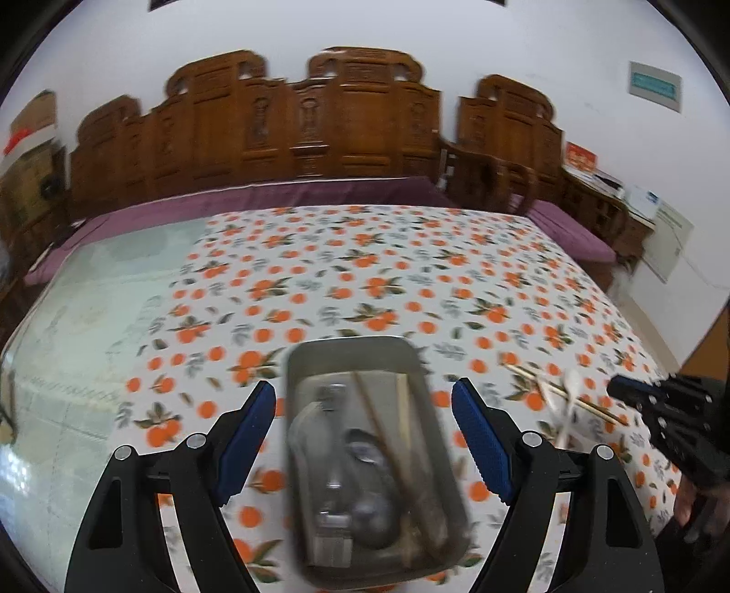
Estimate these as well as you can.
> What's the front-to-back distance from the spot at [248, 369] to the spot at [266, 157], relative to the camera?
76.4 cm
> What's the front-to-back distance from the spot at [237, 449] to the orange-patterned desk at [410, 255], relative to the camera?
39.9 cm
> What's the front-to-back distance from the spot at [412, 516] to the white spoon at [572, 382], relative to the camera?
10.3 cm
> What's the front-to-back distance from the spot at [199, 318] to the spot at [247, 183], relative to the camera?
75.1 cm
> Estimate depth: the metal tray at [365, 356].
27.7 cm
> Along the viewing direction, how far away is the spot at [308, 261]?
44.5 cm
